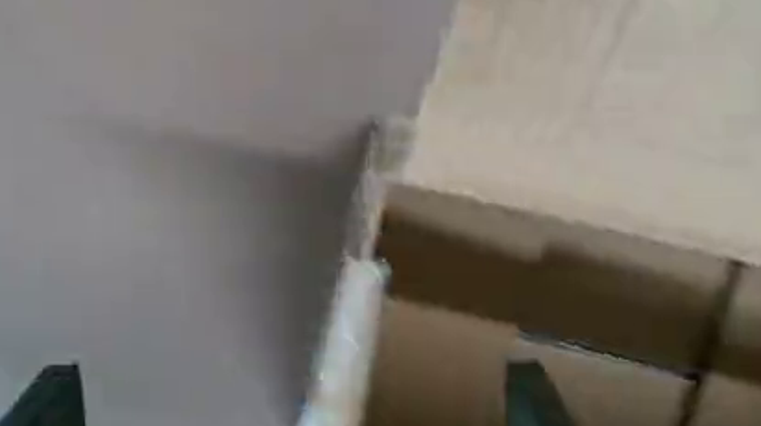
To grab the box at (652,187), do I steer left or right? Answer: Right
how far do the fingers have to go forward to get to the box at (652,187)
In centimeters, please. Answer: 7.7 cm
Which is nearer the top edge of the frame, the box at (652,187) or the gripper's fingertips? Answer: The box at (652,187)
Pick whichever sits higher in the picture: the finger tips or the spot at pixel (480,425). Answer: The finger tips
